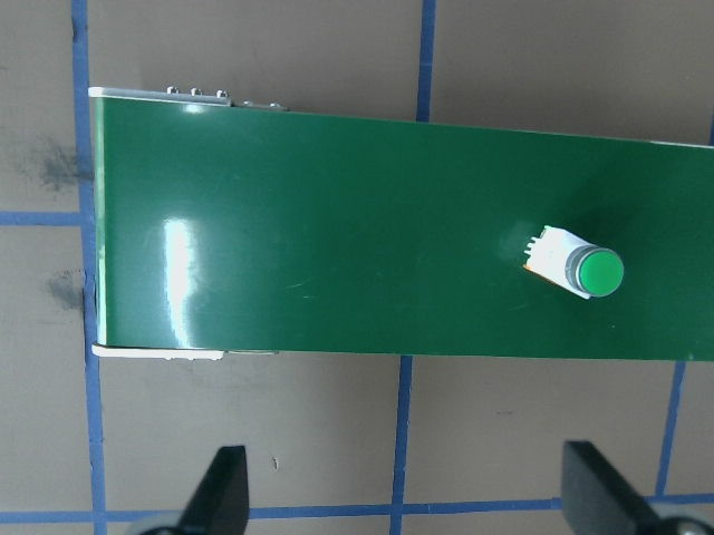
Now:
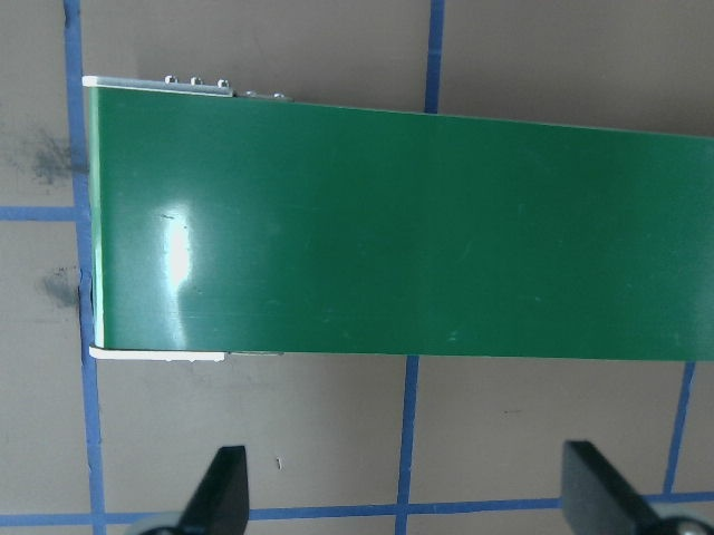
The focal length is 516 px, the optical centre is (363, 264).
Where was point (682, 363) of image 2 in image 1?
[672, 364]
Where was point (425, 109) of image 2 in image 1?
[417, 118]
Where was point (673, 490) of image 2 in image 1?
[665, 492]
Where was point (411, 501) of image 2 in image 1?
[405, 501]
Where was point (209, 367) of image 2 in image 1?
[208, 367]
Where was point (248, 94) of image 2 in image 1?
[245, 104]
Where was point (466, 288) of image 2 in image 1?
[456, 289]
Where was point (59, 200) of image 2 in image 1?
[65, 205]
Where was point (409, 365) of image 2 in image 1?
[403, 366]
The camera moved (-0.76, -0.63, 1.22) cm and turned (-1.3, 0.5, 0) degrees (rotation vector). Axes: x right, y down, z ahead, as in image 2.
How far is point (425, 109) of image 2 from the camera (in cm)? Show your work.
Match in image 1: (417, 118)
Lens distortion: small
With the camera's turn undone = (417, 118) rotated by (1.3, -0.5, 0) degrees = (413, 105)
Parallax in x = 413 - 425 = -12 px
Pixels from centre = 413 - 363 = 50 px
Depth = (focal length * move right - pixels from centre * move ahead) / parallax = (516 * (-0.76) - 50 * 1.22) / (-12) = (-392.16 - 61) / (-12) = -453.16 / (-12) = 37.8 cm
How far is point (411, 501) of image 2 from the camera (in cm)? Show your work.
Match in image 1: (405, 501)
Lens distortion: small
With the camera's turn undone = (405, 501) rotated by (1.3, -0.5, 0) degrees = (400, 487)
Parallax in y = 487 - 501 = -14 px
Pixels from centre = 487 - 264 = 223 px
Depth = (focal length * move down - pixels from centre * move ahead) / parallax = (516 * (-0.63) - 223 * 1.22) / (-14) = (-325.08 - 272.06) / (-14) = -597.14 / (-14) = 42.7 cm
